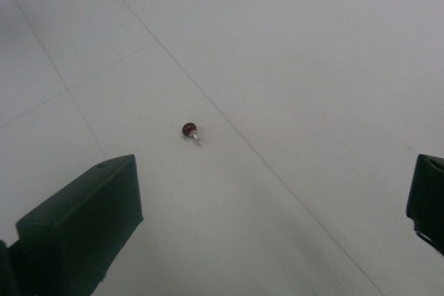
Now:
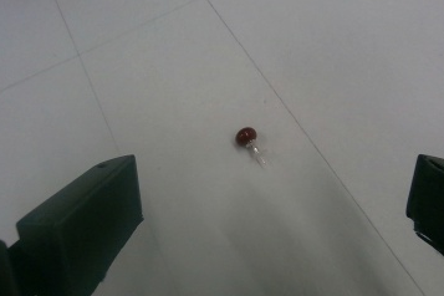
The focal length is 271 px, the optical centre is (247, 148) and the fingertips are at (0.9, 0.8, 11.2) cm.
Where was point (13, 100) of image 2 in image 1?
[20, 126]
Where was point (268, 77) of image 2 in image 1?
[203, 90]
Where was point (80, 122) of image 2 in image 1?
[73, 136]
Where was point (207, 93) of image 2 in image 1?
[161, 105]
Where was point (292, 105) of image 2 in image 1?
[221, 106]
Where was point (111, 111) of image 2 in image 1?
[95, 126]
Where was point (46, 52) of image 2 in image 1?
[43, 90]
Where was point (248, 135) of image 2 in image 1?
[190, 127]
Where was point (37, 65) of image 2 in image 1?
[37, 100]
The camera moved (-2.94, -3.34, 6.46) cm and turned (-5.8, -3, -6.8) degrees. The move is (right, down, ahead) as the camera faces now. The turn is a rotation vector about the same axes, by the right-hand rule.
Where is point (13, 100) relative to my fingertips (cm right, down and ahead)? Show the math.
Match in image 1: (20, 126)
Lens distortion: small
Corrected for the turn = (20, 126) rotated by (5.8, 3, 6.8) degrees = (45, 74)
Disparity in x = 45 − 13 = 32 px
Pixels from centre = 45 − 247 = -202 px
Depth = (focal length × move right − pixels from centre × move ahead) ÷ disparity = (271 × (-2.94) − (-202) × 6.46) ÷ 32 = (-796.74 − (-1304.92)) ÷ 32 = 508.18 ÷ 32 = 15.9 cm
Right of the camera ≈ -14.0 cm
Down from the camera ≈ -2.8 cm
Offset = (right, down, depth) − fingertips = (-14.0, -2.8, 15.9) − (0.9, 0.8, 11.2) = (-14.9, -3.6, 4.7) cm
Is that point where the fingertips would close? no
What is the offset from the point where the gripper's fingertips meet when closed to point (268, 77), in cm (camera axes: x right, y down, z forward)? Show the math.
Match in image 1: (203, 90)
Lens distortion: small
Corrected for the turn = (203, 90) rotated by (5.8, 3, 6.8) degrees = (225, 57)
Disparity in x = 225 − 268 = -43 px
Pixels from centre = 225 − 247 = -22 px
Depth = (focal length × move right − pixels from centre × move ahead) ÷ disparity = (271 × (-2.94) − (-22) × 6.46) ÷ (-43) = (-796.74 − (-142.12)) ÷ (-43) = -654.62 ÷ (-43) = 15.2 cm
Right of the camera = (x − centre x) × depth ÷ focal length = (268 − 247) × 15.2 ÷ 271 = 1.2 cm
Down from the camera = (y − centre y) × depth ÷ focal length = (77 − 148) × 15.2 ÷ 271 = -4.0 cm
Offset = (right, down, depth) − fingertips = (1.2, -4.0, 15.2) − (0.9, 0.8, 11.2) = (0.3, -4.8, 4.0) cm
Is that point where the fingertips would close? no
